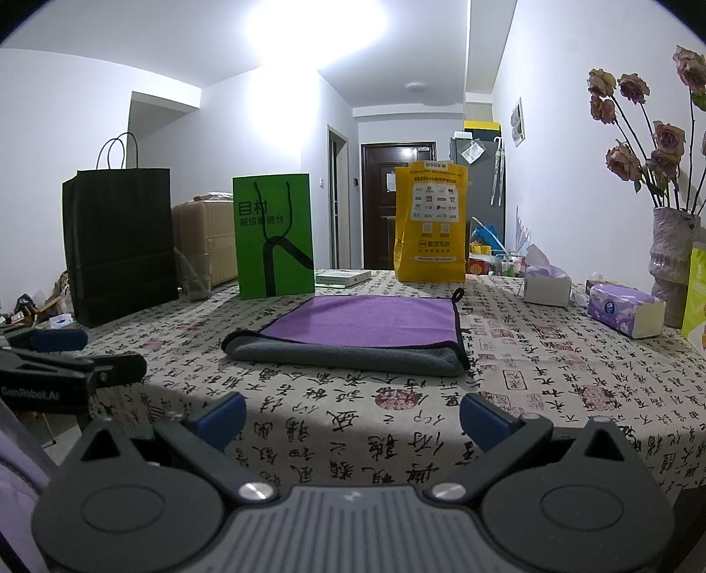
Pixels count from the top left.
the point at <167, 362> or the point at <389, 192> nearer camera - The point at <167, 362>
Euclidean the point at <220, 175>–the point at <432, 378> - 359.5 cm
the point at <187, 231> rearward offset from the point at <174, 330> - 23.0 cm
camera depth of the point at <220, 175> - 314.2 cm
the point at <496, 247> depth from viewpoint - 270.8 cm
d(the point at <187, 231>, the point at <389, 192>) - 461.8 cm
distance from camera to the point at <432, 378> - 33.6 cm
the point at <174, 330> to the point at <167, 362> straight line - 14.1 cm
